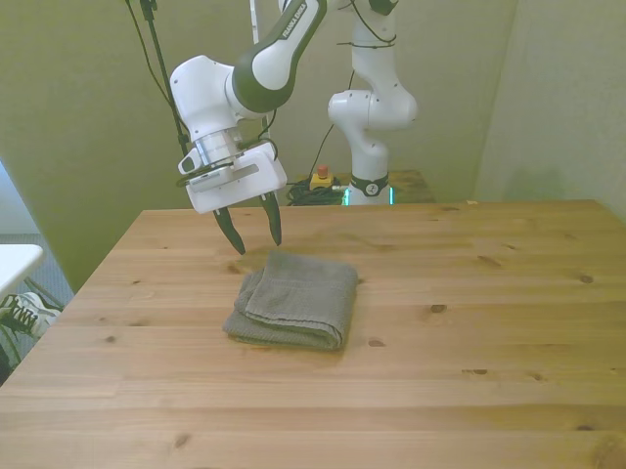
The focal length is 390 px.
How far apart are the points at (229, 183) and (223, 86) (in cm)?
16.8
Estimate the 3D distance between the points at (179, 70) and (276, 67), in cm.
16.5
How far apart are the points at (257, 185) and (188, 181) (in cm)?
14.5
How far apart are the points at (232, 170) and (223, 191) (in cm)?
4.6
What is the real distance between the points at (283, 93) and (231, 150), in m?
0.132
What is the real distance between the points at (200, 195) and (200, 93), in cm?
18.7
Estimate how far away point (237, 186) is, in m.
0.692
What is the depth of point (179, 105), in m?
0.652
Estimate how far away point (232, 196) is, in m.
0.704
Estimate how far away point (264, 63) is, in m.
0.597
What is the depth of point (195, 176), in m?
0.709
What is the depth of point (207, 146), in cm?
65.7
